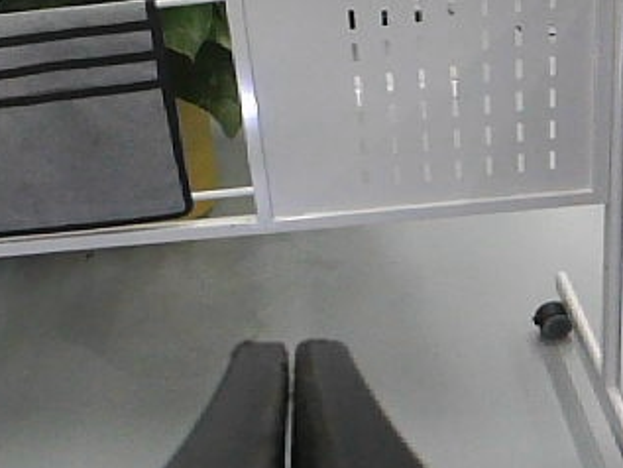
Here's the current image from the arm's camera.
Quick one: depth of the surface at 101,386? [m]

1.665 metres

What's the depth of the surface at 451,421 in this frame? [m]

1.498 metres

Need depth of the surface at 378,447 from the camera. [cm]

9.2 centimetres

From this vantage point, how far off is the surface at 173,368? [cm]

168.8 centimetres

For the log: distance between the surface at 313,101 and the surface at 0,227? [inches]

17.5 inches

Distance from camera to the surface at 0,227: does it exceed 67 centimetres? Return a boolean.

True

